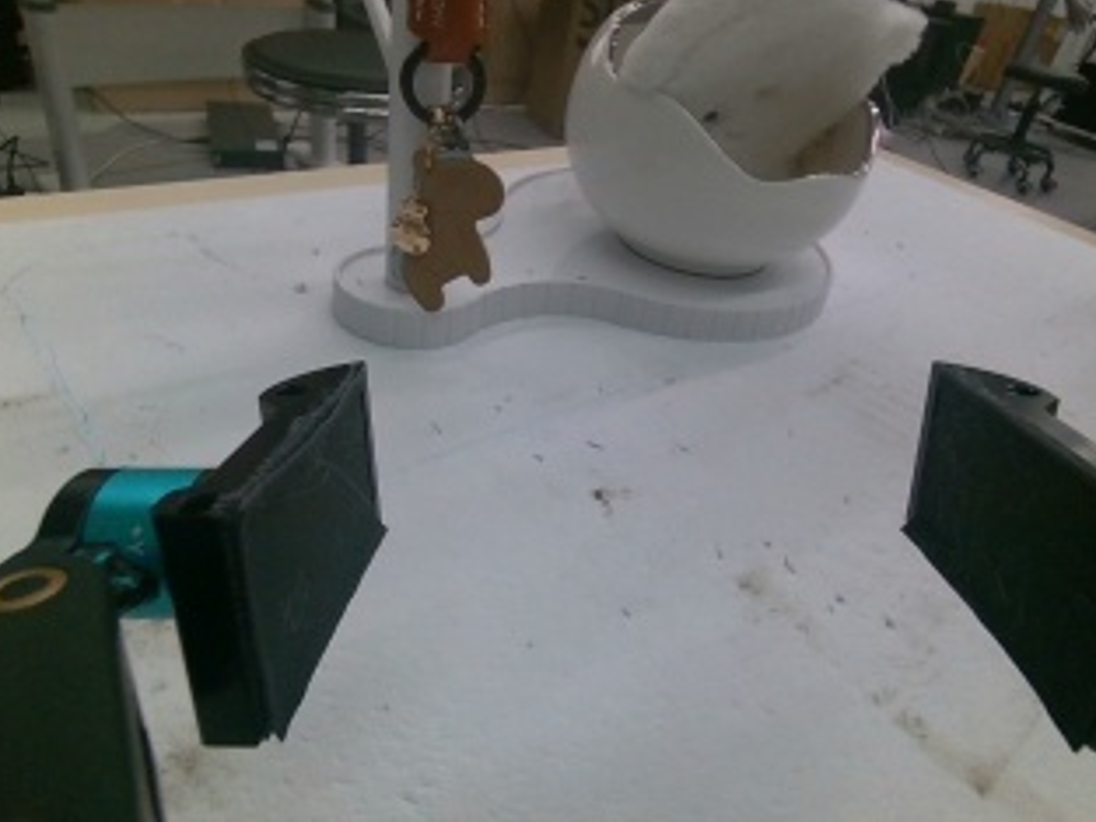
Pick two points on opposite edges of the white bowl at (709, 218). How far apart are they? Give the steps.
Physical size ≈ 12.8 cm
Opposite edges: (576, 75), (836, 226)
Size in the image = sqrt((836 - 576)^2 + (226 - 75)^2) = 301 px
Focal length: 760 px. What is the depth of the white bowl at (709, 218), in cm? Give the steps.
Distance = focal length * physical size / size in the image = 760 * 12.8 / 301 = 32.3 cm
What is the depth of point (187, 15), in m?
1.61
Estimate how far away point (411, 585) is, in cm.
19.5
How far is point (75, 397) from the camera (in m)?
0.23
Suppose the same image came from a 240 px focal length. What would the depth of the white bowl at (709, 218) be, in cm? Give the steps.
Distance = focal length * physical size / size in the image = 240 * 12.8 / 301 = 10.2 cm
